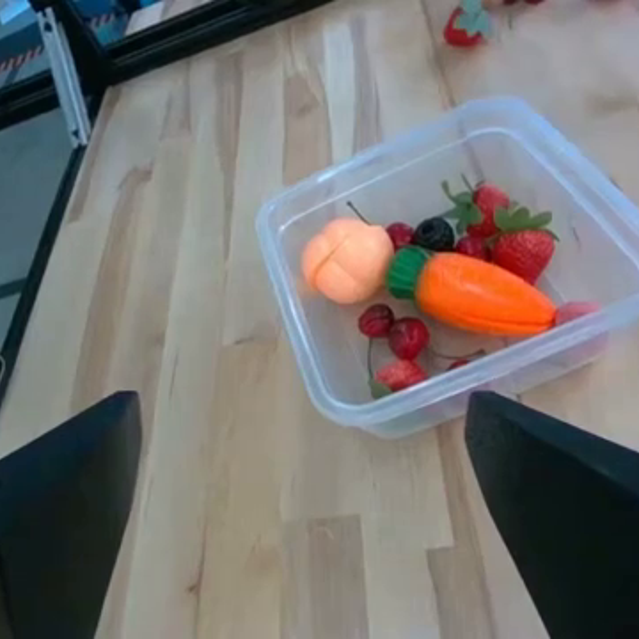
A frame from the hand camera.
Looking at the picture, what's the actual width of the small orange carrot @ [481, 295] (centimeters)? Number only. 3.8
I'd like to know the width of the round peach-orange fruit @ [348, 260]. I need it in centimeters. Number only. 5.1
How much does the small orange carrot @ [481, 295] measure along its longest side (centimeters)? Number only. 8.9
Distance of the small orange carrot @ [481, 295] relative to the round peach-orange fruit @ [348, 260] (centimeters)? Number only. 7.7
